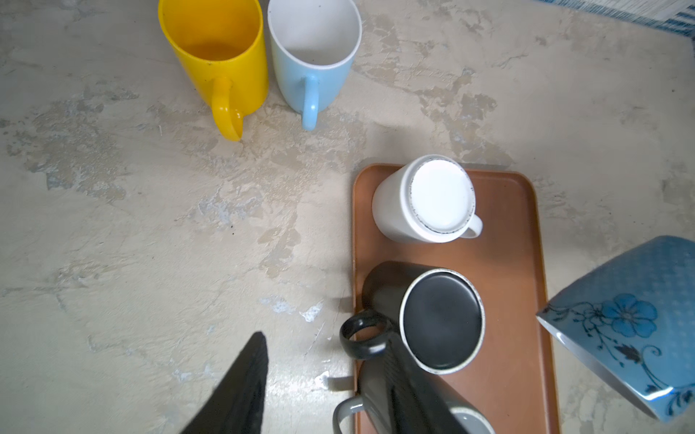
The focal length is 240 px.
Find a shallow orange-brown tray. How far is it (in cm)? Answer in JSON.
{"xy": [508, 380], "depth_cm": 31.3}
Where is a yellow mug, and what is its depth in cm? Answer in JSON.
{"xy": [213, 30], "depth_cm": 25.4}
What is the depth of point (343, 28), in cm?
23.9
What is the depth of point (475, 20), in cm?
38.0
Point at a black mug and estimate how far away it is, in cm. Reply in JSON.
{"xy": [423, 302], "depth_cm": 20.5}
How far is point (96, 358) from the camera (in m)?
0.238
